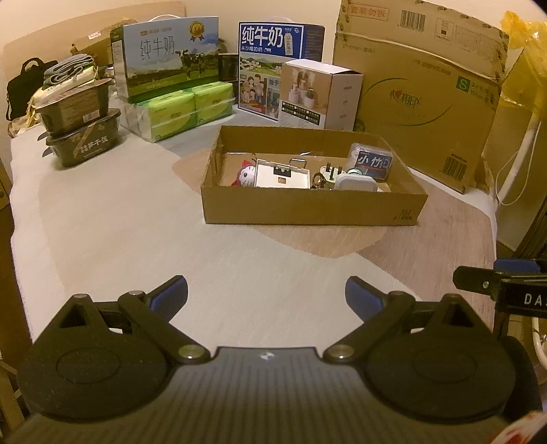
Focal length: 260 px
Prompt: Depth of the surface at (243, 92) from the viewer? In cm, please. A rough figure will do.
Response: I'd say 68 centimetres.

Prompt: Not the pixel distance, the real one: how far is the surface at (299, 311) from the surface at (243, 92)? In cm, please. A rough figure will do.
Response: Straight line: 63 centimetres.

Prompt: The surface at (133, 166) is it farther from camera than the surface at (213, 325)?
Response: yes

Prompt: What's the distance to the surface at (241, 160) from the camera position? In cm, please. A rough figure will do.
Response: Looks like 48 centimetres.

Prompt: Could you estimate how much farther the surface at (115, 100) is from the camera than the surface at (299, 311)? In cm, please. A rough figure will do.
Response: Roughly 31 centimetres.

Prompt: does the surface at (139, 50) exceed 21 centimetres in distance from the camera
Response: yes

